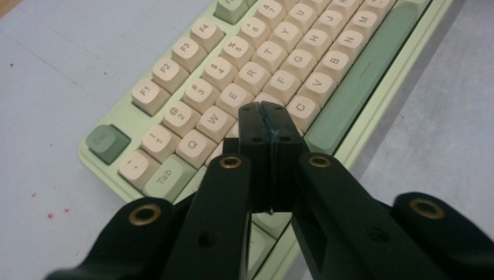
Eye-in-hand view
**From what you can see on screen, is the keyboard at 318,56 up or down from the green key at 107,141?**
up

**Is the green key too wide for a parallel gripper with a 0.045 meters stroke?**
no

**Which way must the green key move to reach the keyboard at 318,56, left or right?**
right

